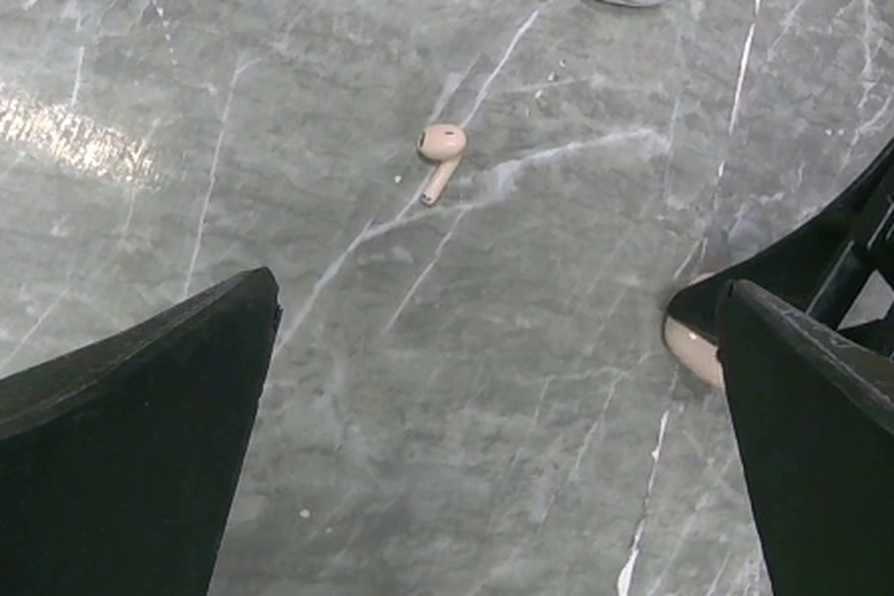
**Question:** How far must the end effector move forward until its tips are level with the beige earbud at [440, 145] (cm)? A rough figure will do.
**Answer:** 13

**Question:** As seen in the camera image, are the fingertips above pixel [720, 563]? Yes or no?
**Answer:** yes

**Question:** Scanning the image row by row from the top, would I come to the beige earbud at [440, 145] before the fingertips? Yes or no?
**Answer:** yes

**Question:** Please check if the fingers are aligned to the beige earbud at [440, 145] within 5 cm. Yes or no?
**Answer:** no

